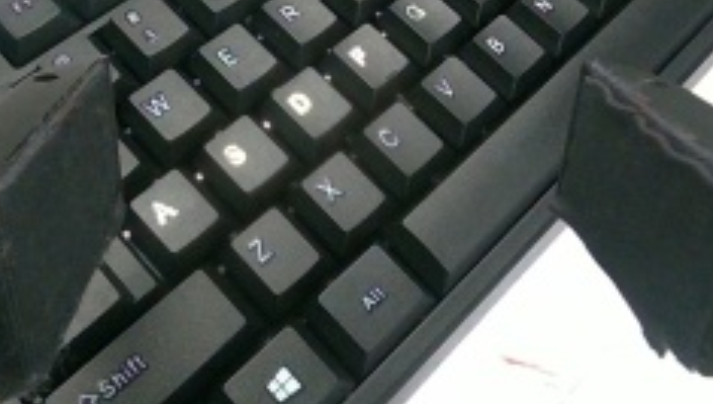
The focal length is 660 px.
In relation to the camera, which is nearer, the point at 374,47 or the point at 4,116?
the point at 4,116

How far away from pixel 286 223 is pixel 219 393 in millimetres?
34

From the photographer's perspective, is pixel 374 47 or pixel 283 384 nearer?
pixel 283 384

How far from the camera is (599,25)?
0.565 feet

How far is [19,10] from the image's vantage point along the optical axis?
0.448ft

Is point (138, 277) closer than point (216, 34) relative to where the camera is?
Yes

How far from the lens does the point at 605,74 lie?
97 millimetres

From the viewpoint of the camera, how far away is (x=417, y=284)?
0.440 feet

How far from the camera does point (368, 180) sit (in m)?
0.138

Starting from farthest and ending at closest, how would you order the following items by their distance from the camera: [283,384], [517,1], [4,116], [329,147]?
[517,1] > [329,147] > [283,384] > [4,116]

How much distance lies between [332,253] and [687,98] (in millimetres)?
70

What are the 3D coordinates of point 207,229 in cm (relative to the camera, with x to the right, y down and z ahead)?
(-2.9, 0.5, 12.7)

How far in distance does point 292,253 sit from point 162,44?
55 millimetres

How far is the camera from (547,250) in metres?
0.160

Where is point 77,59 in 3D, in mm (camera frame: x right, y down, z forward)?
(-61, -31, 137)

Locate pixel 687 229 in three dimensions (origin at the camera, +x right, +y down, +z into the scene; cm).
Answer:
(3.8, 0.3, 8.1)

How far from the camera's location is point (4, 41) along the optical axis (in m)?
0.136

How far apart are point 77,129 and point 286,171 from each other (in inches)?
2.16

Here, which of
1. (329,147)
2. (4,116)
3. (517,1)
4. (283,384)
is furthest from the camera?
(517,1)

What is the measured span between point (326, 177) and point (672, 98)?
2.62 inches

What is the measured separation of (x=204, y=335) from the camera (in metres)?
0.120

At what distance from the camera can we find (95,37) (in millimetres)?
142
